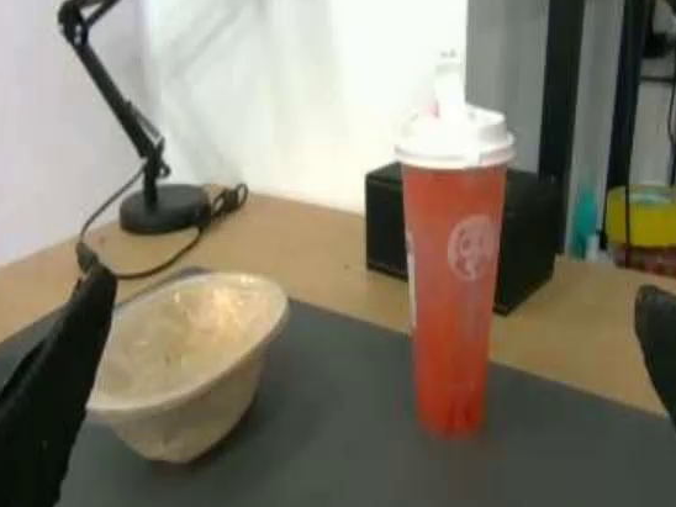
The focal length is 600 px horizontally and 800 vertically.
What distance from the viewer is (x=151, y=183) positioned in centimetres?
98.2

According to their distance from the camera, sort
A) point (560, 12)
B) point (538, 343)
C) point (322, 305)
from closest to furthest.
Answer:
point (538, 343) < point (322, 305) < point (560, 12)

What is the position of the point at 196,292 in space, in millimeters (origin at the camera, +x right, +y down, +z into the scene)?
(-137, 29, 581)

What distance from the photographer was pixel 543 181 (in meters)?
0.703

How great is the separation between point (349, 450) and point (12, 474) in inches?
15.77

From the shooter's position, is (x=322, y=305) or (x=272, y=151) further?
(x=272, y=151)

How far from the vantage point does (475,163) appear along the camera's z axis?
1.361ft

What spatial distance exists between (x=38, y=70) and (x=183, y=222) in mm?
472

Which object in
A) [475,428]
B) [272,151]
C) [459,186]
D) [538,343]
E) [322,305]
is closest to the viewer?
[459,186]

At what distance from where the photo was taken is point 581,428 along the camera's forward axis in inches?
19.04

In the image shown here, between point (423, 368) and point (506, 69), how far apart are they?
541 millimetres

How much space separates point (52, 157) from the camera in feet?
4.004

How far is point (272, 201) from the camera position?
1039 mm

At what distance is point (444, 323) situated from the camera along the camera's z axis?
1.487 ft

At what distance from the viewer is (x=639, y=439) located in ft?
1.538

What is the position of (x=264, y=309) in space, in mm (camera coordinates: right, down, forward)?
(-69, 40, 558)

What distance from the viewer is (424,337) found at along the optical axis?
46.4 cm

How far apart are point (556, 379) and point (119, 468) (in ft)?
1.256

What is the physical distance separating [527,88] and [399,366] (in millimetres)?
538

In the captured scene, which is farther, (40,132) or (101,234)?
(40,132)

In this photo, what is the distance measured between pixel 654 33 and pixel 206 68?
1370mm

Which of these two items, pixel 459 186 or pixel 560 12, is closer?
pixel 459 186

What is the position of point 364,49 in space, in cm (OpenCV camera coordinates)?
(3.9, -22.4, 90.7)
